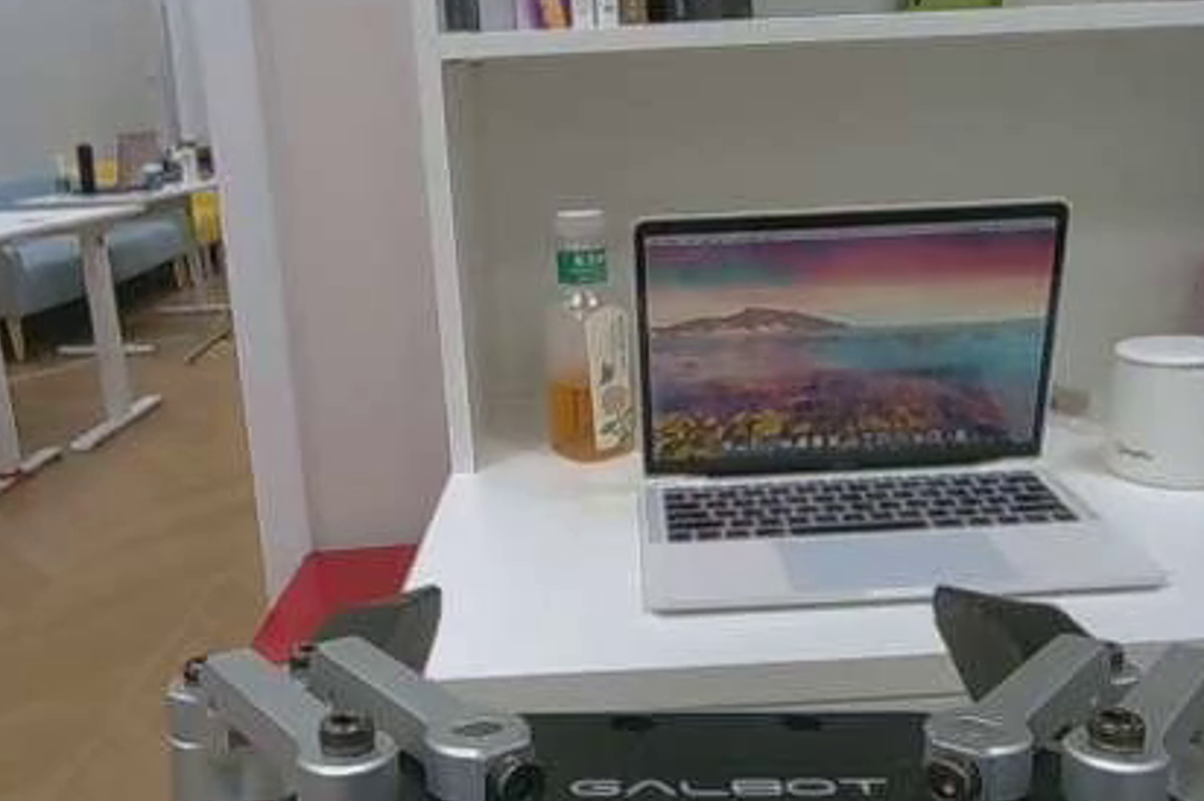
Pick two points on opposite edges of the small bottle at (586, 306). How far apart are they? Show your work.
Real span ~ 20.5 cm
Edges: (582, 210), (593, 459)
Span in pixels = sqrt((593 - 582)**2 + (459 - 210)**2) = 249 px
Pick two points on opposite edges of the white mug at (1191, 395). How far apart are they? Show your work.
Real span ~ 10.6 cm
Edges: (1184, 485), (1197, 337)
Span in pixels = sqrt((1197 - 1184)**2 + (485 - 337)**2) = 149 px
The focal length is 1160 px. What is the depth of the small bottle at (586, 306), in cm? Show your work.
Depth = focal length * real span / span in pixels = 1160 * 20.5 / 249 = 95.5 cm
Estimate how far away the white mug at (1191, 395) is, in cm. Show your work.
Depth = focal length * real span / span in pixels = 1160 * 10.6 / 149 = 82.5 cm
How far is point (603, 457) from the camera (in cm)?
94.9
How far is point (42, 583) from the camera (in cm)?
266.2
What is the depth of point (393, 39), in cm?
107.8
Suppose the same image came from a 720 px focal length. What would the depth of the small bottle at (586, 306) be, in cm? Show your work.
Depth = focal length * real span / span in pixels = 720 * 20.5 / 249 = 59.3 cm
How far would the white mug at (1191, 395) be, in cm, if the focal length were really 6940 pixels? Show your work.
Depth = focal length * real span / span in pixels = 6940 * 10.6 / 149 = 493.7 cm
